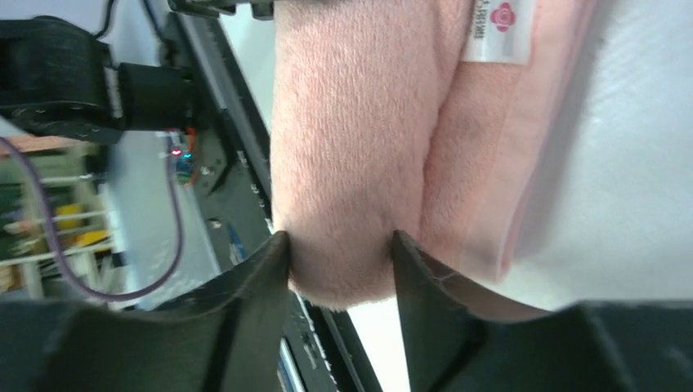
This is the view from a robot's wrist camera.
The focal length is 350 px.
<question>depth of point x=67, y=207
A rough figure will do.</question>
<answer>342 centimetres.</answer>
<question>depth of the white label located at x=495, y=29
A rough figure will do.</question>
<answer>14 centimetres.</answer>
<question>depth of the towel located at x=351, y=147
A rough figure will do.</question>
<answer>13 centimetres.</answer>
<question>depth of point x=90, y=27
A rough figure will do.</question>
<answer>55 centimetres.</answer>
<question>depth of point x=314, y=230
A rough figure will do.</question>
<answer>13 centimetres.</answer>
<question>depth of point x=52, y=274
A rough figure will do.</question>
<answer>299 centimetres.</answer>
